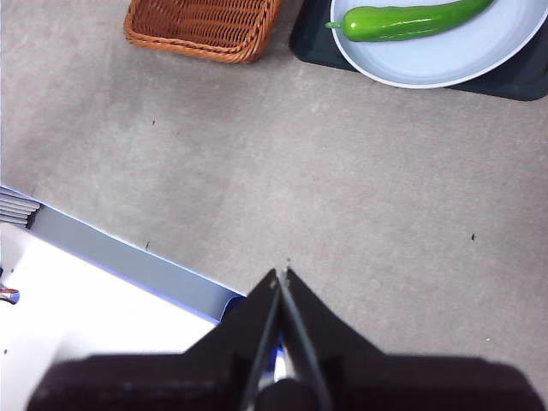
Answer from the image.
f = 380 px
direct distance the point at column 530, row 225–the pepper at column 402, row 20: 21.5 cm.
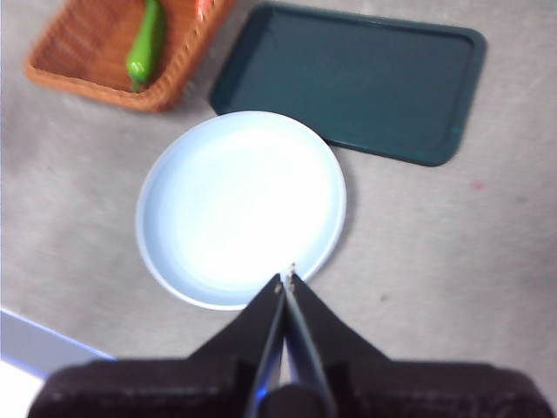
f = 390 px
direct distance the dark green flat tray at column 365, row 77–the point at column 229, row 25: 18.7 cm.
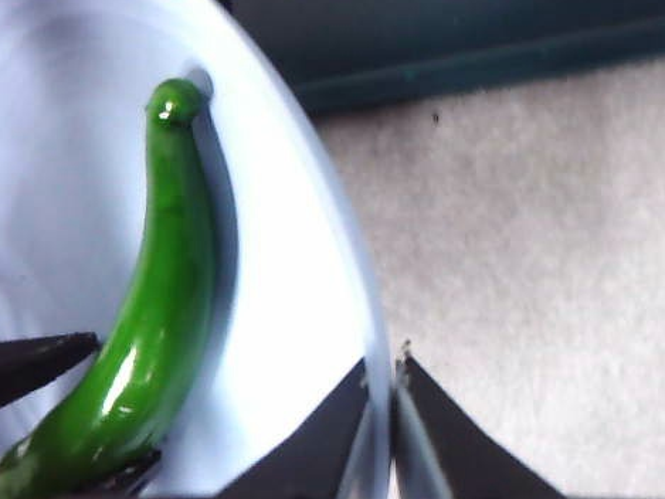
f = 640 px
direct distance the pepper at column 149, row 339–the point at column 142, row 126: 5.4 cm.
